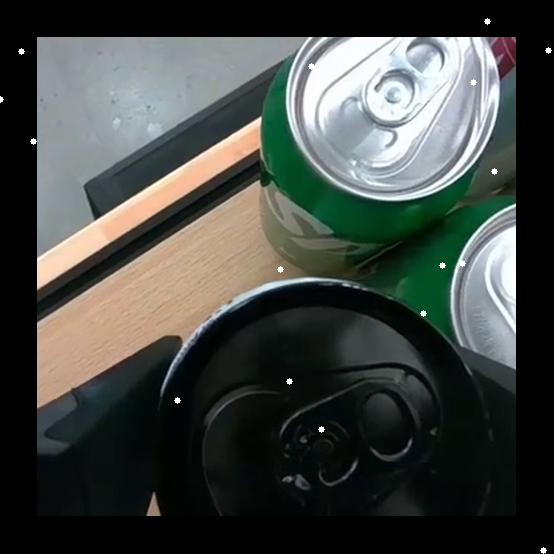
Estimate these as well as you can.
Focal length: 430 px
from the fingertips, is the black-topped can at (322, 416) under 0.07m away yes
